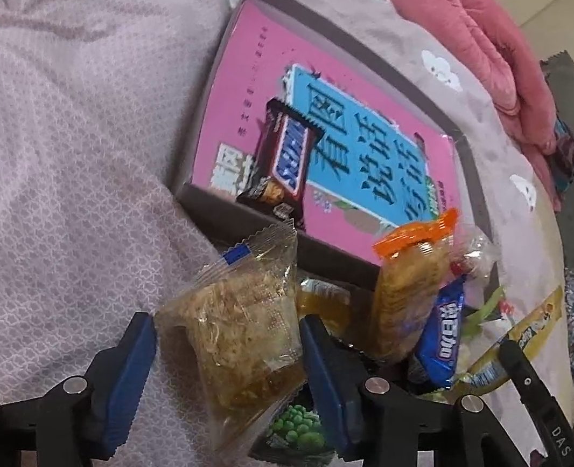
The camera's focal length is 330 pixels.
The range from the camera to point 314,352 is 10 centimetres.
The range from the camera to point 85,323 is 11 centimetres.
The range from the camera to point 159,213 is 13 centimetres.
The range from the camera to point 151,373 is 12 centimetres.
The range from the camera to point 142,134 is 15 centimetres.
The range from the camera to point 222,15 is 21 centimetres.
